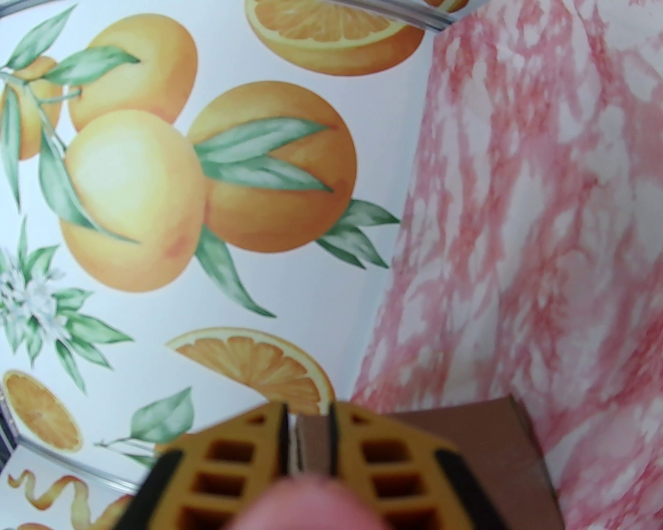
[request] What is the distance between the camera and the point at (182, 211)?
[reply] About 519 mm.
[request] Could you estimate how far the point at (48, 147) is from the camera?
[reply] About 459 mm.
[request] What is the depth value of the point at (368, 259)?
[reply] About 566 mm.
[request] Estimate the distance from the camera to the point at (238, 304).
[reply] About 570 mm.
